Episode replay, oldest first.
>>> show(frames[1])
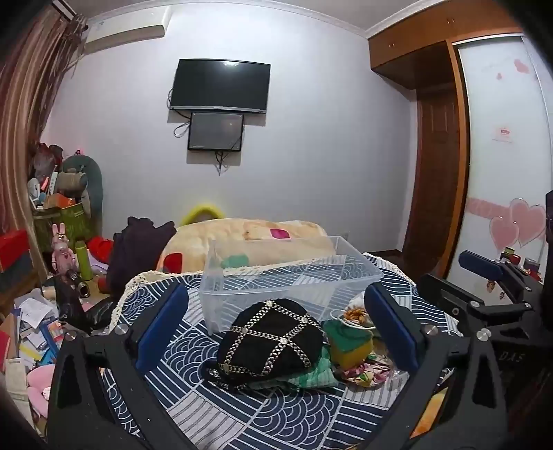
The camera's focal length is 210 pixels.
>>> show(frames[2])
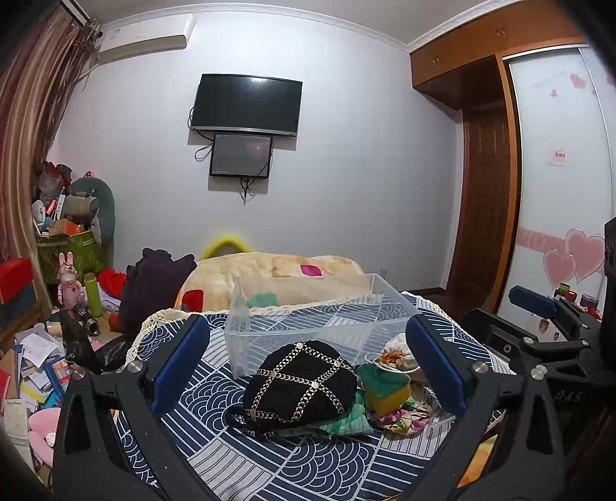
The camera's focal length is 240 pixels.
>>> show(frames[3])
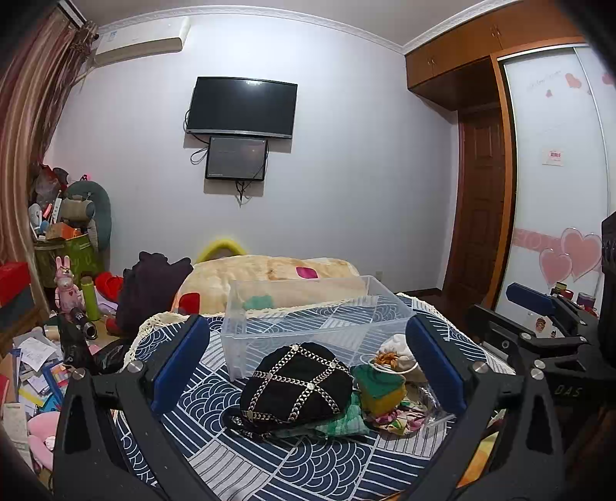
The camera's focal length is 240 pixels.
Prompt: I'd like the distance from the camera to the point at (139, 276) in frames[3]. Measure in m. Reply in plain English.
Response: Its depth is about 0.66m.

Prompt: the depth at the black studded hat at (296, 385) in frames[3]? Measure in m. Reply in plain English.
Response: Around 0.20m.

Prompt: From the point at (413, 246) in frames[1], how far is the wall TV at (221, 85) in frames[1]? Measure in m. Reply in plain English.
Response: Somewhere around 2.54m.

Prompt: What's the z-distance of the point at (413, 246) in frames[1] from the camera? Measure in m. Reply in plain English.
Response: Looks like 2.12m.

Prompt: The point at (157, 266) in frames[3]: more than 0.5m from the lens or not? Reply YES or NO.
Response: YES

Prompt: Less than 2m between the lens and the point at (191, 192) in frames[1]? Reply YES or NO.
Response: YES

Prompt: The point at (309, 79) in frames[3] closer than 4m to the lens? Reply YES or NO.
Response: YES

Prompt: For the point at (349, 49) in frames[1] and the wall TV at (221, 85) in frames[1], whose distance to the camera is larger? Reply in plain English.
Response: The point at (349, 49) in frames[1] is farther.

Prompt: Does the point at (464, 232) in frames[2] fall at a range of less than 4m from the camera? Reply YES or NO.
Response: YES

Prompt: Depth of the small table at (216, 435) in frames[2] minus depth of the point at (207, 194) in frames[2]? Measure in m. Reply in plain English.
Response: Looks like -1.32m.

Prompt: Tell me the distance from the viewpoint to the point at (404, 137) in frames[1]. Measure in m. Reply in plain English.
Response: 1.98m from the camera.

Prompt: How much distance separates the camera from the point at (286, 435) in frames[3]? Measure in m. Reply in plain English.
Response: About 0.18m from the camera.

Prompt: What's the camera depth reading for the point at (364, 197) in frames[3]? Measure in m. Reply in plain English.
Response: 1.86m, roughly.

